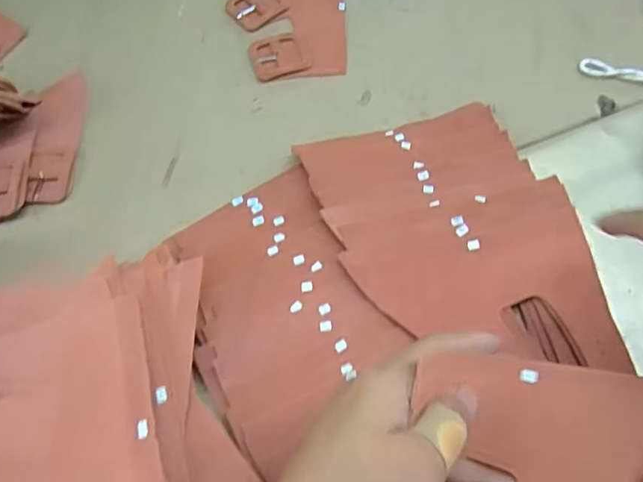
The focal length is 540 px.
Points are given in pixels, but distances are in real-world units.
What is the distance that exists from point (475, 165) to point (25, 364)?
13.19 inches

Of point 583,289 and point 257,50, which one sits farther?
point 257,50

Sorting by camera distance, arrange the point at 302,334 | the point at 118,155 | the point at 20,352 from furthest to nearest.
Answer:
the point at 118,155, the point at 302,334, the point at 20,352

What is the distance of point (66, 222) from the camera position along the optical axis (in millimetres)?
417

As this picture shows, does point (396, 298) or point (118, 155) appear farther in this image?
point (118, 155)

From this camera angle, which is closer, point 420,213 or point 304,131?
point 420,213

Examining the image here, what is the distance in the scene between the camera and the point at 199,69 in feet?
1.577

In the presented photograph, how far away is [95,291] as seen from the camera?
12.39 inches

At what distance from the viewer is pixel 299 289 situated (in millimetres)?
374

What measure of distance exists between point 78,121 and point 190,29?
0.138 meters

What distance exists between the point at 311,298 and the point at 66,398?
0.526 ft

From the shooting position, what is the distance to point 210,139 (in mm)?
455

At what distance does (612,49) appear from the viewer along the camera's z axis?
18.90 inches

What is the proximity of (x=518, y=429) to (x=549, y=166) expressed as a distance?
0.240 metres

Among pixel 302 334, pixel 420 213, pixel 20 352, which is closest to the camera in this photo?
pixel 20 352

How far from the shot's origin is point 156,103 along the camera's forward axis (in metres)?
0.465

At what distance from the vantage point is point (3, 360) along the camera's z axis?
30.2cm

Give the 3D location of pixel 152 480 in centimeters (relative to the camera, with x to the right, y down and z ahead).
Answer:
(-8.5, 11.9, 27.2)

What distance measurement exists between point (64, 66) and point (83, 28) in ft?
0.160

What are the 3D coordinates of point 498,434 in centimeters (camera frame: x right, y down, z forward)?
(8.6, 9.4, 27.2)

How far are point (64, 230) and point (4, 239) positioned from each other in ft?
0.151

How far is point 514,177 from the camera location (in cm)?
40.9

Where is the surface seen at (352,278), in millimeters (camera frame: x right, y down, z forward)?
(21, 25, 373)
